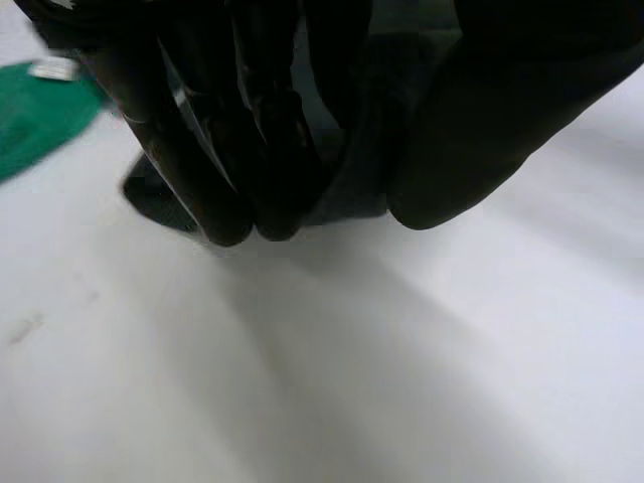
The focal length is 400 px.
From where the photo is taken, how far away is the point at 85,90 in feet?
1.219

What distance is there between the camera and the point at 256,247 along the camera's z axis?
25.2 centimetres

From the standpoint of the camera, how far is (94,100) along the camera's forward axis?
0.363m
